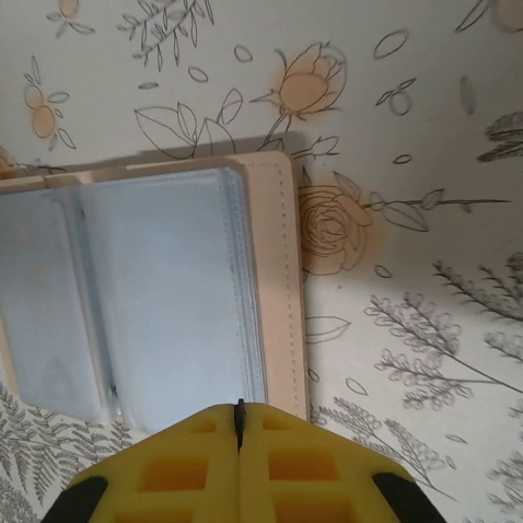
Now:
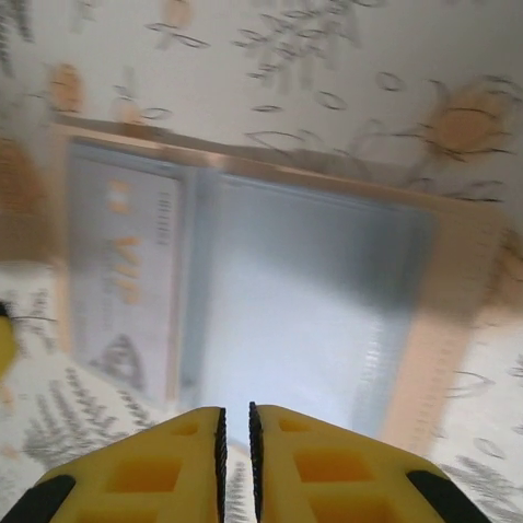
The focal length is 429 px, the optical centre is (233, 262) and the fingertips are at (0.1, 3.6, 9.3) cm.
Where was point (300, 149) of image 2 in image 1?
[179, 121]
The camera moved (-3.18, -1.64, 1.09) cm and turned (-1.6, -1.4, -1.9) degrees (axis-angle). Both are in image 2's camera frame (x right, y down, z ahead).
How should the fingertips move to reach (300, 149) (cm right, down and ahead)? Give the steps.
Same point in image 1: (179, 121)
Lens distortion: small
Corrected for the turn = (179, 121) rotated by (1.6, 1.4, 1.9) degrees = (194, 106)
Parallax in x = 194 - 300 = -106 px
Pixels from centre = 194 - 233 = -39 px
Depth = (focal length × move right - pixels from centre × move ahead) / parallax = (429 × (-3.18) - (-39) × 1.09) / (-106) = (-1364.22 - (-42.51)) / (-106) = -1321.71 / (-106) = 12.5 cm
Right of the camera = (x - centre x) × depth / focal length = (300 - 233) × 12.5 / 429 = 2.0 cm
Down from the camera = (y - centre y) × depth / focal length = (149 - 262) × 12.5 / 429 = -3.3 cm
Offset = (right, down, depth) - fingertips = (2.0, -3.3, 12.5) - (0.1, 3.6, 9.3) = (1.9, -6.9, 3.2) cm
Would closing now pinch that exact spot? no
